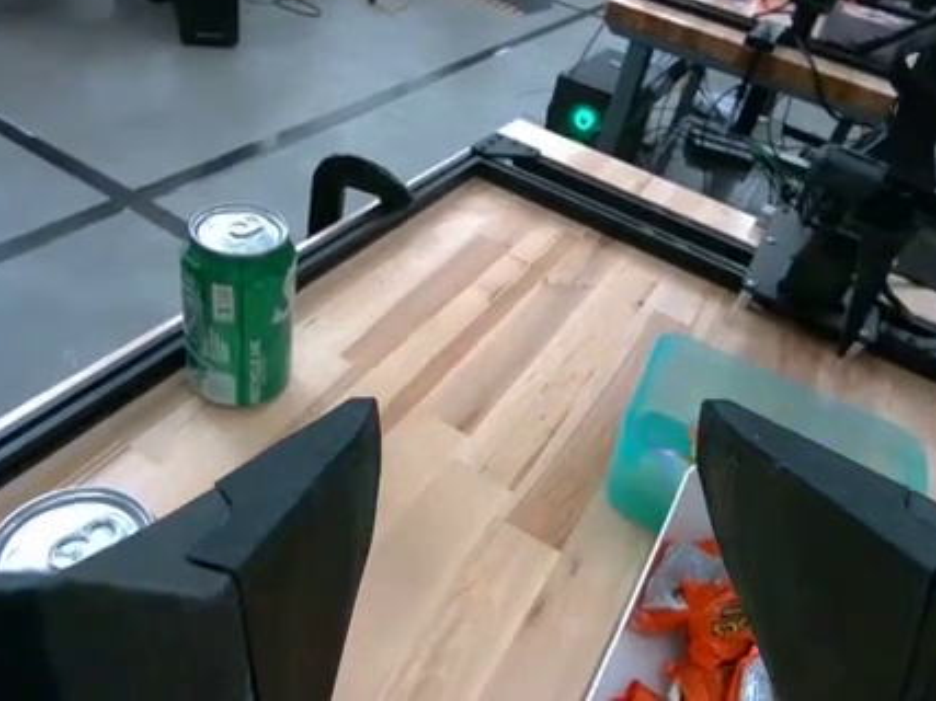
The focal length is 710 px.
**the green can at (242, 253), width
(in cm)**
6.2

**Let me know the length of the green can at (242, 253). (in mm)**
124

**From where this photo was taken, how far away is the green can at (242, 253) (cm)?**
38.8

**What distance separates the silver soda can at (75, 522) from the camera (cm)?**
25.0

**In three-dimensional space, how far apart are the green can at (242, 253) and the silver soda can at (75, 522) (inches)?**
6.9

